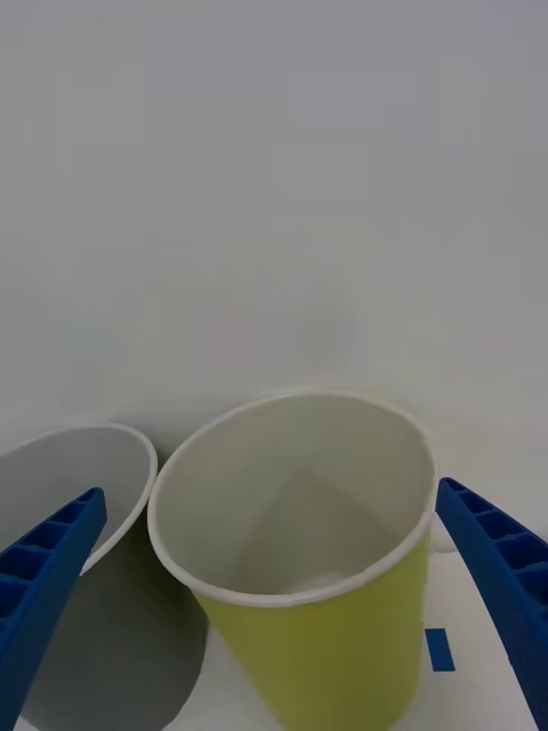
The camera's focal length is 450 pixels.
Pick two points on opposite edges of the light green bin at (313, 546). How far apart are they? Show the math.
True span ≈ 17.1 cm
Edge pixels: (156, 549), (424, 570)
Span in the image = √((424 − 156)² + (570 − 549)²) = 269 px
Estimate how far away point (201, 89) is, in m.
0.30
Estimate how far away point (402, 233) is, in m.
0.34
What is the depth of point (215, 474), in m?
0.39
